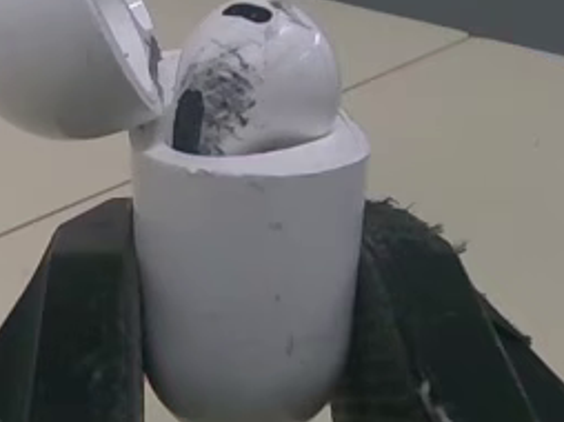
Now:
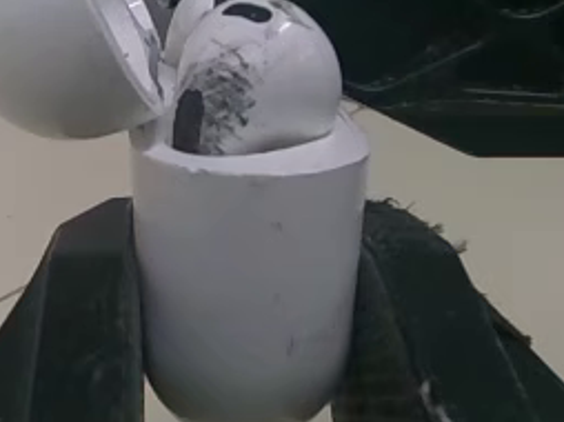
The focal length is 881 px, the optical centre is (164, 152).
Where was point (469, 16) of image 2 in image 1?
moved
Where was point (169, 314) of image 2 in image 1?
on the gripper
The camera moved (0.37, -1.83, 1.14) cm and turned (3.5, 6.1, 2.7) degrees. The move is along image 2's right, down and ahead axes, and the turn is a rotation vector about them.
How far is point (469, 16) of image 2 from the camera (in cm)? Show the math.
Match in image 1: it moved, so can't triangulate
Estimated depth ≈ 8.1 cm
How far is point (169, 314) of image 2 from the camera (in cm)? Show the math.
Match in image 1: it moves with the camera, so can't triangulate
Estimated depth ≈ 7.4 cm
